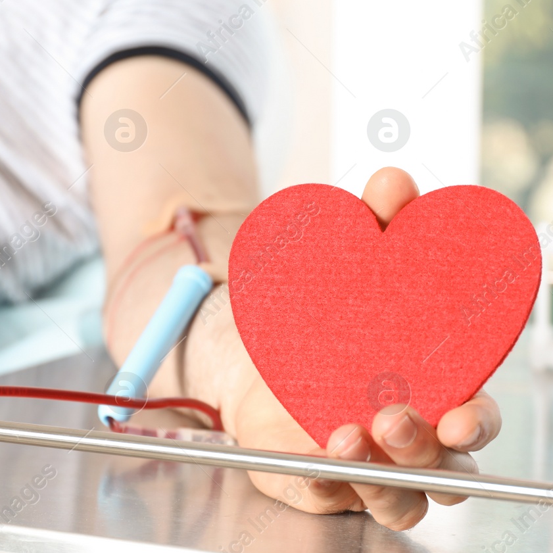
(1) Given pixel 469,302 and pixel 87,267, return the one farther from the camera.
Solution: pixel 87,267
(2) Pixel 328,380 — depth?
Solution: 21.9 inches
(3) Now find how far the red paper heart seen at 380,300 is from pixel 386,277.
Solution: 0.4 inches
